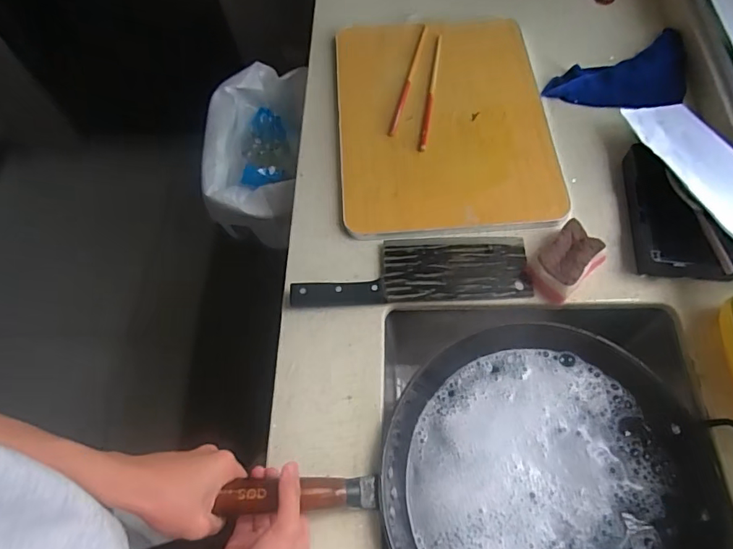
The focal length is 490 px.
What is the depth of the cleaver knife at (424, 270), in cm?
61.2
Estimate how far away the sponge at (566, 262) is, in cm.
60.4
